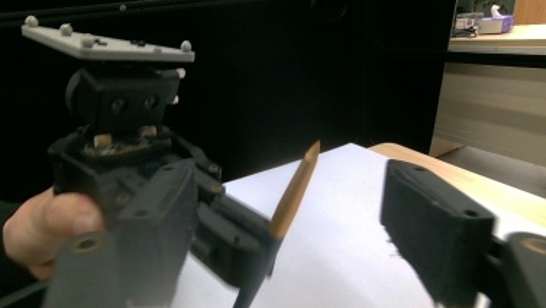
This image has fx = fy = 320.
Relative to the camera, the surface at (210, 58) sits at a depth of 1148 millimetres.
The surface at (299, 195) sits 112 millimetres from the camera.
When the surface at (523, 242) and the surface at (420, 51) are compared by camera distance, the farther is the surface at (420, 51).
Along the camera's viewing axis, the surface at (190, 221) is 93 millimetres out.
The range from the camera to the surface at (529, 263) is 59 millimetres.
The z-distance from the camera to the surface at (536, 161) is 1322 millimetres.
